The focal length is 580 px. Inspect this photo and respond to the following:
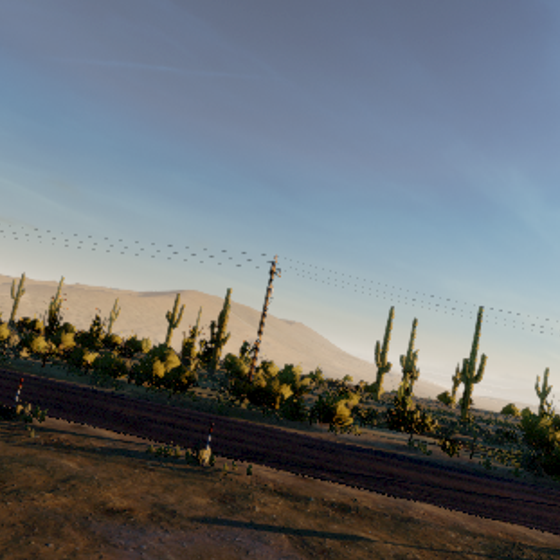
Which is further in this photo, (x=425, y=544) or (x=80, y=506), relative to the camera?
(x=425, y=544)

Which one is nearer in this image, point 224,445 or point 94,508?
point 94,508

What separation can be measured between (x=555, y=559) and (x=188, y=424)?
13.3 m

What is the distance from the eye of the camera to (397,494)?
16455 mm

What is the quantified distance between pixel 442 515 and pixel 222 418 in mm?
12474

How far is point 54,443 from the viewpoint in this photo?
50.0 feet

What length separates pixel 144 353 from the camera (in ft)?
230

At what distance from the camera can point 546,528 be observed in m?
15.7

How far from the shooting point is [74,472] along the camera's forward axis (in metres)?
13.1

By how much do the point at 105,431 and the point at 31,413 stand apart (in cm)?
255

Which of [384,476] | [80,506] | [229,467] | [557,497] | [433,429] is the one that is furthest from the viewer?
[433,429]

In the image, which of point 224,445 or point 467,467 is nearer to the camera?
point 224,445

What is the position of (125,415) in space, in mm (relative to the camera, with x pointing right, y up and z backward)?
(-5742, -5086, -21445)

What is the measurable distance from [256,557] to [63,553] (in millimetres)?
3235

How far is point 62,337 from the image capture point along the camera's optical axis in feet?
162

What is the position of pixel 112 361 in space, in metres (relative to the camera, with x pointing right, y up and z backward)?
(-9.49, -4.71, -32.77)

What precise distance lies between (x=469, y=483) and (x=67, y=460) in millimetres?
13998

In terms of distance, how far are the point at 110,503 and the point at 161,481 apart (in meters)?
2.21

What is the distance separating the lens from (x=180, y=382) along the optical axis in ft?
99.5

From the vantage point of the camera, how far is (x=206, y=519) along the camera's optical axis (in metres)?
11.6

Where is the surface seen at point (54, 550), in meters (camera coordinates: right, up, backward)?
(-3.46, -4.18, -8.89)

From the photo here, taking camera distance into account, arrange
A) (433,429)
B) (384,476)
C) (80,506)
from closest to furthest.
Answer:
1. (80,506)
2. (384,476)
3. (433,429)

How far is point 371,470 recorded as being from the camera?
19.5 metres
